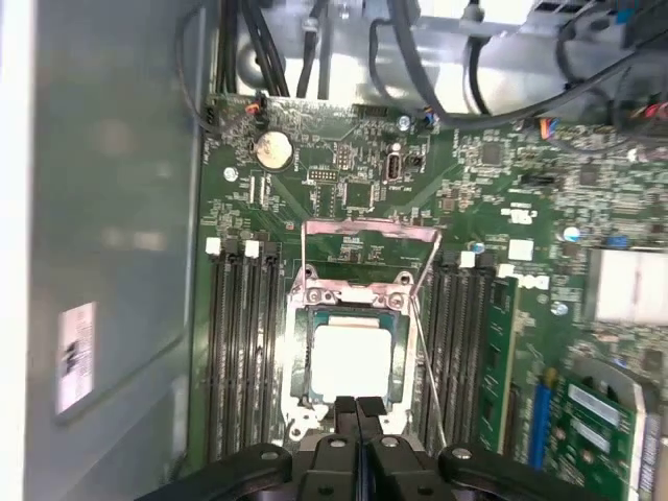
[request] Measure pixel (212,296) to pixel (170,132), straight line. Report lengths in inches. Reply in plain English.
[reply] That's roughly 3.6 inches.
[request] Of pixel (495,373) and pixel (170,132), which lies nearer to the camera? Reply in plain English.
[reply] Pixel (170,132) is in front.
[request] How far is pixel (316,81) from me, looking through this camera, in inches? Reply in plain English.
[reply] Close to 9.7 inches.
[request] what is distance of pixel (429,295) to the camera
Report lengths in inches. Reply in plain English.
[reply] Approximately 9.5 inches.
[request] How much distance lies between pixel (316,81) and pixel (115,18), point to point, in inches? Reply in plain English.
[reply] approx 5.2 inches
